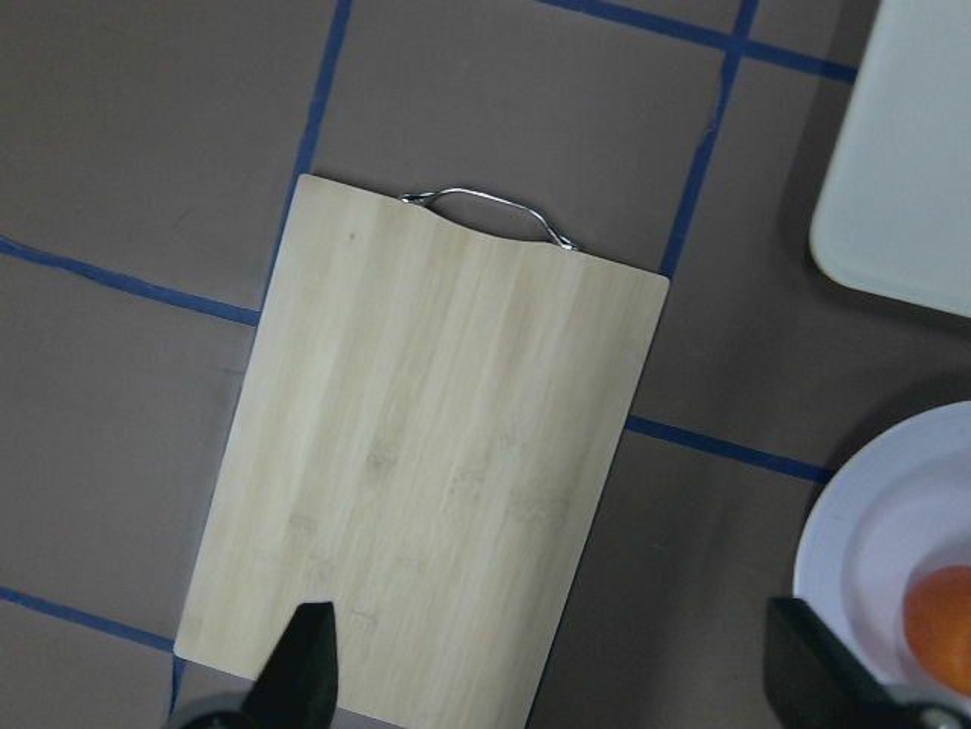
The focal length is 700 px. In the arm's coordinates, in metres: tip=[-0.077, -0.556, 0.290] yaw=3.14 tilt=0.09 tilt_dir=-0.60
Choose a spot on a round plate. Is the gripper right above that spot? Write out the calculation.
Round plate: at (888, 523)
Going straight down, the gripper lands at: (548, 428)
Gap right in the picture: about 0.212 m
Gap up in the picture: about -0.063 m
Picture right, in the arm's axes = (cos(yaw), sin(yaw)) = (cos(3.14), sin(3.14)) = (-1.000, 0.002)
Picture up, in the arm's axes = (-sin(yaw), cos(yaw)) = (-0.002, -1.000)
Move = gap right * picture right + gap up * picture up = 0.212 * (-1.000, 0.002) + (-0.063) * (-0.002, -1.000) = (-0.212, 0.063) m
New position = tip + move = (-0.077, -0.556) + (-0.212, 0.063) = (-0.289, -0.493) m
Distance to move = sqrt((-0.212)^2 + 0.063^2) = 0.221 m
Lined up (within 0.02 m)? 0.221 >= 0.02, so no
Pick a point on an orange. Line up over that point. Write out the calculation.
Orange: at (938, 600)
Going straight down, the gripper lands at: (548, 428)
Gap right in the picture: about 0.235 m
Gap up in the picture: about -0.107 m
Picture right, in the arm's axes = (cos(yaw), sin(yaw)) = (cos(3.14), sin(3.14)) = (-1.000, 0.002)
Picture up, in the arm's axes = (-sin(yaw), cos(yaw)) = (-0.002, -1.000)
Move = gap right * picture right + gap up * picture up = 0.235 * (-1.000, 0.002) + (-0.107) * (-0.002, -1.000) = (-0.235, 0.107) m
New position = tip + move = (-0.077, -0.556) + (-0.235, 0.107) = (-0.312, -0.449) m
Distance to move = sqrt((-0.235)^2 + 0.107^2) = 0.258 m
Lined up to begin with (within 0.02 m)? 0.258 >= 0.02, so no
